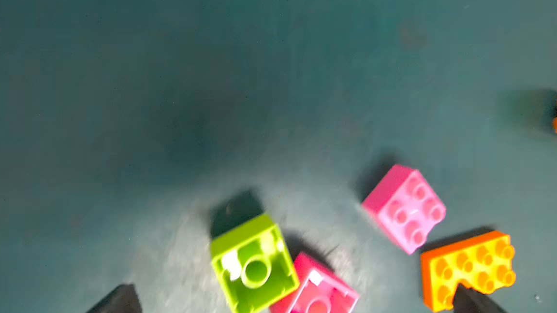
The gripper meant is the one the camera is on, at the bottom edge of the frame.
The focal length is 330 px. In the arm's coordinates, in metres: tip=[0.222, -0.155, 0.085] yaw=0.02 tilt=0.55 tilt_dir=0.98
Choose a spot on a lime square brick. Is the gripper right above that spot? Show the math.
Lime square brick: at (253, 266)
Spot straight below the gripper: (259, 241)
Offset right in the image ~ -0.002 m
Offset up in the image ~ -0.011 m
Image right, in the arm's axes = (cos(yaw), sin(yaw)) = (cos(0.02), sin(0.02)) = (1.000, 0.020)
Image up, in the arm's axes = (-sin(yaw), cos(yaw)) = (-0.020, 1.000)
Move = offset right * image right + offset up * image up = -0.002 * (1.000, 0.020) + (-0.011) * (-0.020, 1.000) = (-0.002, -0.011) m
New position = tip + move = (0.222, -0.155) + (-0.002, -0.011) = (0.220, -0.166) m
Distance to move = sqrt((-0.002)**2 + (-0.011)**2) = 0.011 m
Lined up (within 0.02 m)? 0.011 < 0.02, so yes
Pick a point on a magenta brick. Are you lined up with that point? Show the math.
Magenta brick: at (404, 206)
Spot straight below the gripper: (259, 241)
Offset right in the image ~ 0.077 m
Offset up in the image ~ 0.008 m
Image right, in the arm's axes = (cos(yaw), sin(yaw)) = (cos(0.02), sin(0.02)) = (1.000, 0.020)
Image up, in the arm's axes = (-sin(yaw), cos(yaw)) = (-0.020, 1.000)
Move = offset right * image right + offset up * image up = 0.077 * (1.000, 0.020) + 0.008 * (-0.020, 1.000) = (0.077, 0.010) m
New position = tip + move = (0.222, -0.155) + (0.077, 0.010) = (0.299, -0.145) m
Distance to move = sqrt(0.077**2 + 0.010**2) = 0.078 m
Lined up (within 0.02 m)? 0.078 >= 0.02, so no
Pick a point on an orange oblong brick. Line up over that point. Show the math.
Orange oblong brick: at (472, 262)
Spot straight below the gripper: (259, 241)
Offset right in the image ~ 0.129 m
Offset up in the image ~ -0.030 m
Image right, in the arm's axes = (cos(yaw), sin(yaw)) = (cos(0.02), sin(0.02)) = (1.000, 0.020)
Image up, in the arm's axes = (-sin(yaw), cos(yaw)) = (-0.020, 1.000)
Move = offset right * image right + offset up * image up = 0.129 * (1.000, 0.020) + (-0.030) * (-0.020, 1.000) = (0.130, -0.027) m
New position = tip + move = (0.222, -0.155) + (0.130, -0.027) = (0.352, -0.182) m
Distance to move = sqrt(0.130**2 + (-0.027)**2) = 0.133 m
Lined up to begin with (within 0.02 m)? 0.133 >= 0.02, so no
